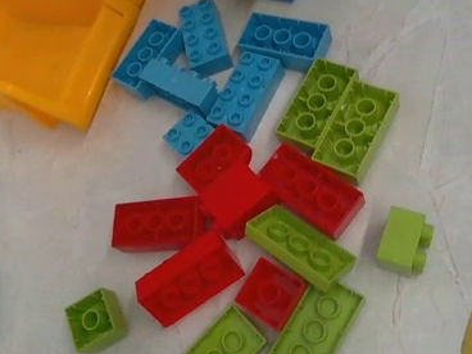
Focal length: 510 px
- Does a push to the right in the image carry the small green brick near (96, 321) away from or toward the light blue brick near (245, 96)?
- Toward.
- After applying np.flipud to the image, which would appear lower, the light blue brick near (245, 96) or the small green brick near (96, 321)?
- The light blue brick.
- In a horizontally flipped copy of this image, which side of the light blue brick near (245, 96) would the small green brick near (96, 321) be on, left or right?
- Right.
